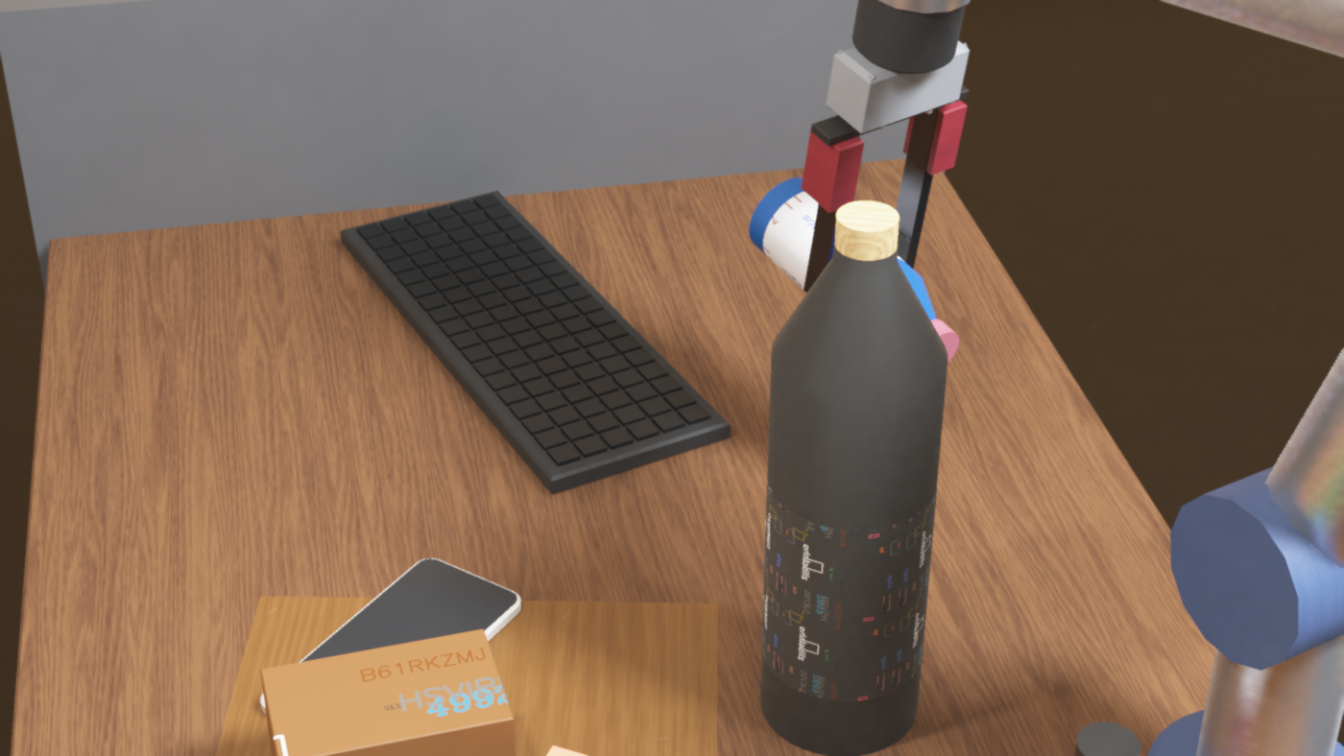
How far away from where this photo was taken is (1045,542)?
1.336m

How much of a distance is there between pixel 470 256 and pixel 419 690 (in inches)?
21.34

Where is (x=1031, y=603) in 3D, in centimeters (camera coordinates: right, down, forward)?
(21.3, 13.4, 128.8)

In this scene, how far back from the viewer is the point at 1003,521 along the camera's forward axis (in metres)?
1.354

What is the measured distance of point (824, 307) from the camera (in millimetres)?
1055

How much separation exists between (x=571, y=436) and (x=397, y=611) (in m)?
0.191

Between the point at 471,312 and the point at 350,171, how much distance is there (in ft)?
0.671

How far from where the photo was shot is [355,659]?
3.692 feet

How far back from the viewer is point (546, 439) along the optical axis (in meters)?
1.396

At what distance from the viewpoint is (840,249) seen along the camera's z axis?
1045 millimetres

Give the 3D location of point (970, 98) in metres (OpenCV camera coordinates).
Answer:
(0.452, -0.425, 3.306)

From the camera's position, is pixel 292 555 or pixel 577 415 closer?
pixel 292 555

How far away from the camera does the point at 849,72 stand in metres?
1.205

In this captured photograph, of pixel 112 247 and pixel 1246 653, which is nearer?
pixel 1246 653

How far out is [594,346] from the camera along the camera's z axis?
1488 mm

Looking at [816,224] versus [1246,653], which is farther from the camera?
[816,224]

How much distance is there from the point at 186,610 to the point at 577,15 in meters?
0.576
